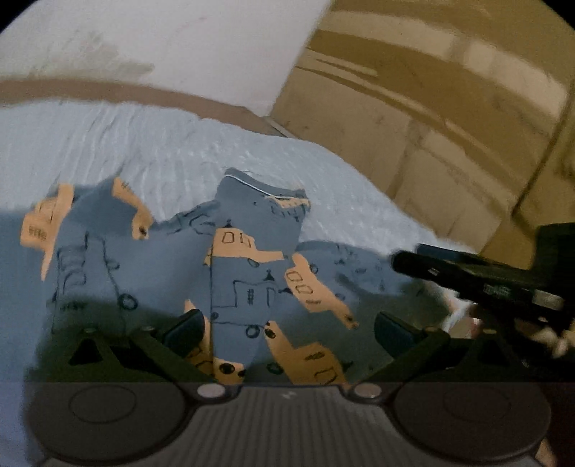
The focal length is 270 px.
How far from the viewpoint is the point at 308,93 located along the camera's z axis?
1.196m

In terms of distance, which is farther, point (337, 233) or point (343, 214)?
point (343, 214)

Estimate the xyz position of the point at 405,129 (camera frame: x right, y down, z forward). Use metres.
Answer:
(0.404, -0.426, 0.814)

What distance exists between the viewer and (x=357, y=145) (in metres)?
0.979

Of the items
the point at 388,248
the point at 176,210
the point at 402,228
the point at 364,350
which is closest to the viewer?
the point at 364,350

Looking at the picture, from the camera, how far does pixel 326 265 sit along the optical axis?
0.265 metres

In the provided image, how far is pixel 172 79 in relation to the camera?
3.458 ft

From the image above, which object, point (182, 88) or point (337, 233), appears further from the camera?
point (182, 88)

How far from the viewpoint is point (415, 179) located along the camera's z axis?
799mm

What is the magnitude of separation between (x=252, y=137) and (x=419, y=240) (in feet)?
1.430

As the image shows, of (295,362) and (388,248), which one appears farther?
(388,248)

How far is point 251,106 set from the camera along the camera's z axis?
1.374m

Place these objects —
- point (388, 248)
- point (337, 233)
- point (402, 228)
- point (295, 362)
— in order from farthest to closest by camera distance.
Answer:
point (402, 228), point (388, 248), point (337, 233), point (295, 362)

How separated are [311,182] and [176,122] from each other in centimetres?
29.5

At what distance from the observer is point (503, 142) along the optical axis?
552 millimetres

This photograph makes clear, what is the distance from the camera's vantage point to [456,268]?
0.192 meters

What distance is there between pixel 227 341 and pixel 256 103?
1530 millimetres

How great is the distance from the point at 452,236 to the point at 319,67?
3.440 ft

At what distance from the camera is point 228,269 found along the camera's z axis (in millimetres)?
199

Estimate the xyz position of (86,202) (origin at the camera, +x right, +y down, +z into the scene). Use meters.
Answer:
(-0.137, -0.032, 0.138)

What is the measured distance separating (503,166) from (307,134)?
889mm

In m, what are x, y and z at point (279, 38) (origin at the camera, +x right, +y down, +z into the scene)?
(-0.061, -1.164, 1.130)

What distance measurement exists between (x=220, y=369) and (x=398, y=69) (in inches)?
44.01
